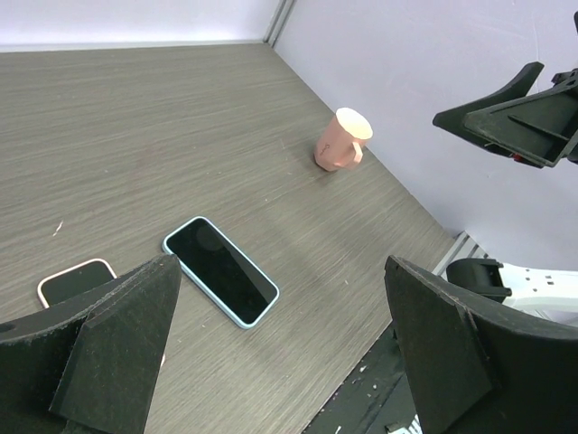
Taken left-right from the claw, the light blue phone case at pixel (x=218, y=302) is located 0.088 metres left.
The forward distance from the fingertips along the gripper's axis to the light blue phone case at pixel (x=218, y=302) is 0.128 metres.
